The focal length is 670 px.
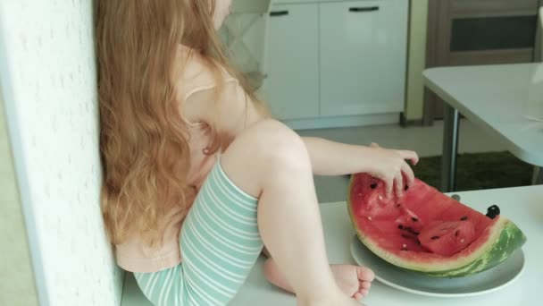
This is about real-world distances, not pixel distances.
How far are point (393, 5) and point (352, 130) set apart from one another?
0.64 m

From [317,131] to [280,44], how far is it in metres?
0.49

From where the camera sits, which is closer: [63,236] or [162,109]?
[63,236]

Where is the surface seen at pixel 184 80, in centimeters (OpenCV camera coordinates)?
(-13, -10, 96)

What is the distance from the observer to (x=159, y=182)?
0.98 m

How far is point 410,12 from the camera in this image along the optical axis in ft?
10.5

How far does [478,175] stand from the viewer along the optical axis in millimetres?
2740

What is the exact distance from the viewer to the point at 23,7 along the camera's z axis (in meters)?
0.48

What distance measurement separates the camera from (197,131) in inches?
40.0

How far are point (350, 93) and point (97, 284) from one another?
264 centimetres

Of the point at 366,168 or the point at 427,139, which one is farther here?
the point at 427,139

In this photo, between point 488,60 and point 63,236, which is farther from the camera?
point 488,60

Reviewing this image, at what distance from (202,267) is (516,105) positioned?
837 mm

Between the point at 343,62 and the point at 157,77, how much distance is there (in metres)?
2.37

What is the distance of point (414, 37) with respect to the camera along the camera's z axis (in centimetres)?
324

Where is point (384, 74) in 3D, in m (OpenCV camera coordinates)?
(0.56, -0.38, 3.29)

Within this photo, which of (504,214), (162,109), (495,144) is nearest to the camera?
(162,109)

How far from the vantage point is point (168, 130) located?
954 millimetres

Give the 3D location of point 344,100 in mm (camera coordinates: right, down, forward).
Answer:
(360, -259, 3309)

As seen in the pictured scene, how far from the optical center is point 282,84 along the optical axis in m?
3.23

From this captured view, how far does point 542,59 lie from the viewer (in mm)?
3275

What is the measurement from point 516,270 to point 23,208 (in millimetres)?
754

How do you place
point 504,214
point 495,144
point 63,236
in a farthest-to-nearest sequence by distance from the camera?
point 495,144 > point 504,214 > point 63,236
